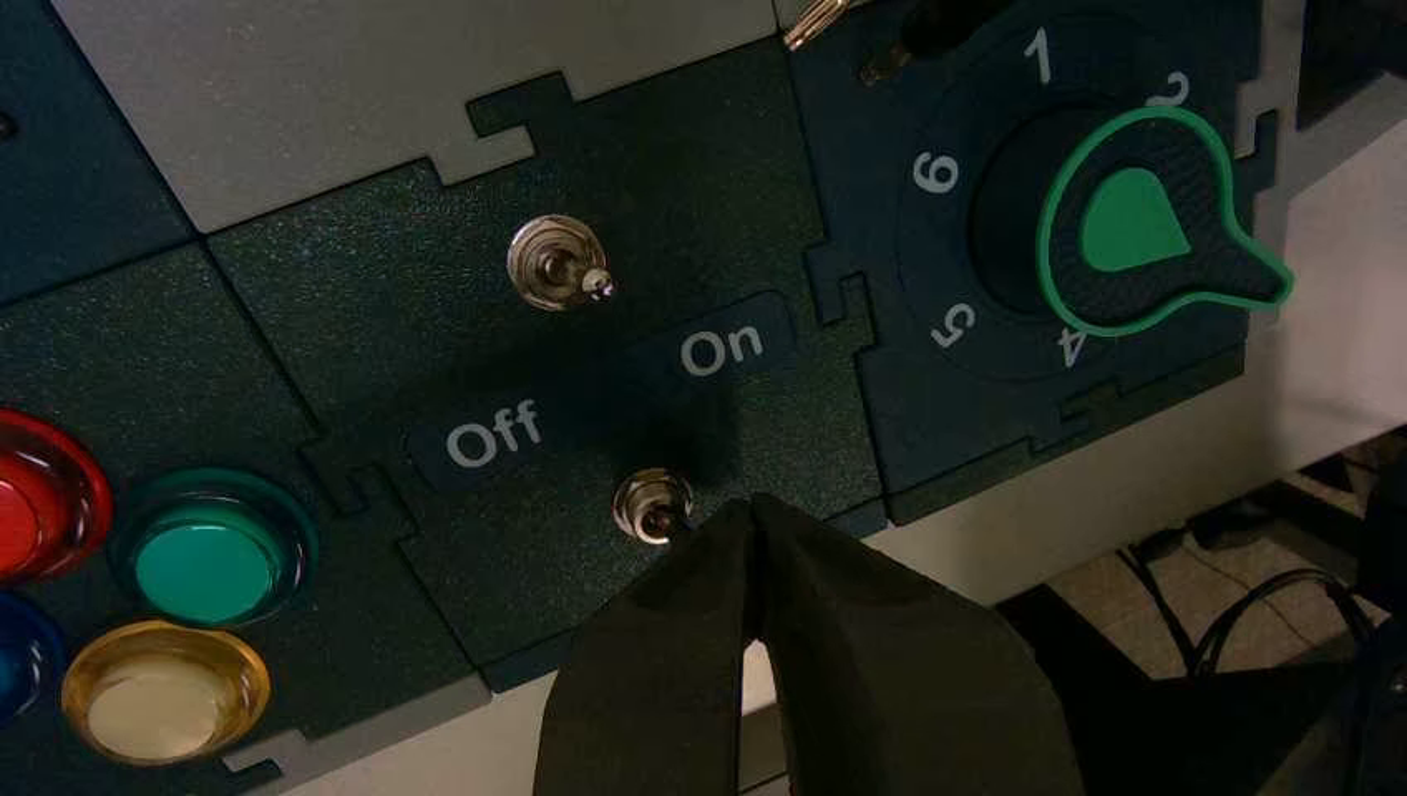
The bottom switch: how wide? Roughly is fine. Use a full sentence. Width-wise, the bottom switch comes in at 16 mm.
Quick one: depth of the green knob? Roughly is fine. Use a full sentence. The z-distance from the camera to the green knob is 130 mm.
